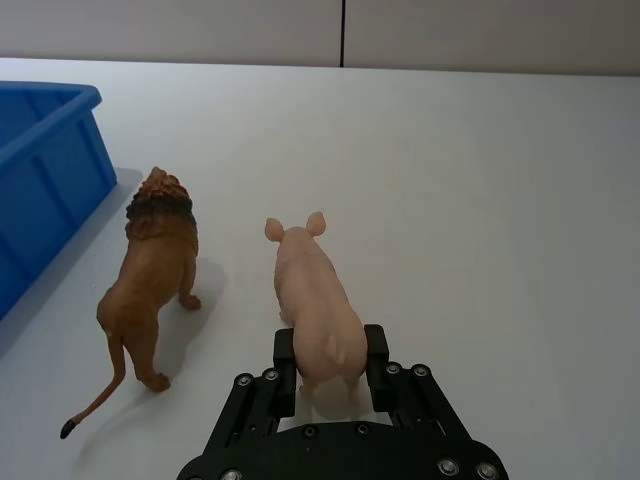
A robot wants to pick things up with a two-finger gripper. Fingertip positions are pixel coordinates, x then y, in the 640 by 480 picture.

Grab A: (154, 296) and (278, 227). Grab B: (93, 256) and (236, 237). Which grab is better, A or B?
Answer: B

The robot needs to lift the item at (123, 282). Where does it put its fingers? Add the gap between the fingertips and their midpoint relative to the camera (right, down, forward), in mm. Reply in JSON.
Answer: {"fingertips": [[97, 276], [218, 270]], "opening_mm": 57, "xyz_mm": [-76, 16, 186]}

